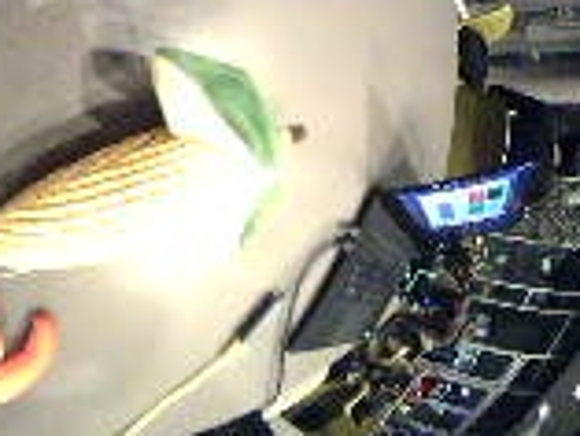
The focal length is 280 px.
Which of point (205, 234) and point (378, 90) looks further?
point (378, 90)

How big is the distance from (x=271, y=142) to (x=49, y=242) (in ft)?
0.42

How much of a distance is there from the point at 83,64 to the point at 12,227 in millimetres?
99

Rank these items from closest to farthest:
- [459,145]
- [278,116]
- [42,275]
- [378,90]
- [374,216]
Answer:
1. [42,275]
2. [278,116]
3. [378,90]
4. [374,216]
5. [459,145]

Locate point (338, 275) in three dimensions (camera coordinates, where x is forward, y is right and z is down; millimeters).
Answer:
(407, 65, 79)

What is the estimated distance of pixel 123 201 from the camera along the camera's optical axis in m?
0.12

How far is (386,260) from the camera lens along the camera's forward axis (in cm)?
54.2

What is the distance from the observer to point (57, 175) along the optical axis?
112 millimetres

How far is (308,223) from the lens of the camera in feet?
1.10

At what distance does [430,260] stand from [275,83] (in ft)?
2.19

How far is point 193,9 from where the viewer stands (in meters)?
0.14

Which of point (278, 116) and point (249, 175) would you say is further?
point (278, 116)

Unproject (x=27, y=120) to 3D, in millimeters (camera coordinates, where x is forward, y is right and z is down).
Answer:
(105, -143, -36)

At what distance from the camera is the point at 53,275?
6.15 inches

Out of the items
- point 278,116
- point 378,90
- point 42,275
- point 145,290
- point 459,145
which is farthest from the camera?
point 459,145

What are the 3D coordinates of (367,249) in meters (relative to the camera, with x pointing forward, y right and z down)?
(0.451, 0.116, 0.052)

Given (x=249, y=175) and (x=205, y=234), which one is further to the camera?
(x=205, y=234)

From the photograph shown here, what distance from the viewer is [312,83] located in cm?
25.8

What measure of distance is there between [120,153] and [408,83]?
1.555 ft

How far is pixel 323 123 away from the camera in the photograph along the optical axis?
293 mm

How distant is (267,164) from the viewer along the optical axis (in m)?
0.16

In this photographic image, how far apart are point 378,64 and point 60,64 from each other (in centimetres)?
38.0

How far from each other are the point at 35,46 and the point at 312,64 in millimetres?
242
